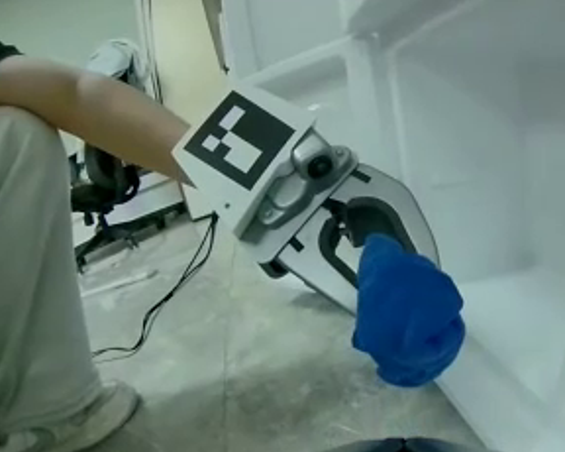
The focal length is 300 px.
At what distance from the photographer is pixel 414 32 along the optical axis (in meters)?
0.24

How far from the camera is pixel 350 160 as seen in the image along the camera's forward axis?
21.6cm

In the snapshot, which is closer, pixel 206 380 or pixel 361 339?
pixel 361 339

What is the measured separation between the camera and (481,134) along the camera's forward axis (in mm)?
303

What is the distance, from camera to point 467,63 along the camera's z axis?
11.08 inches

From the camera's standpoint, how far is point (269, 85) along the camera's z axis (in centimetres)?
42.8

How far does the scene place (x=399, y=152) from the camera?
0.32m

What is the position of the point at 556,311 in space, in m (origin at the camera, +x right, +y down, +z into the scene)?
(0.302, 0.085, 0.228)

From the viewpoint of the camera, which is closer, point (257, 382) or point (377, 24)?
point (377, 24)

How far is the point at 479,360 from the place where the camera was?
0.780 ft

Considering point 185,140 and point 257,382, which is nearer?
point 185,140

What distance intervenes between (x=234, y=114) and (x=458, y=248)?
29.7 centimetres

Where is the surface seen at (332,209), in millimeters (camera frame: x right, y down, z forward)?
(36, -13, 220)

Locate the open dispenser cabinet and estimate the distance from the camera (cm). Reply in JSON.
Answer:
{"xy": [542, 118], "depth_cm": 26.0}

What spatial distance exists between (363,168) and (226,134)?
0.318 feet

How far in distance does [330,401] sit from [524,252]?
0.34 meters

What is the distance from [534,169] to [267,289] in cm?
57.3

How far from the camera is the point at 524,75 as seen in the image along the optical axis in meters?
0.27
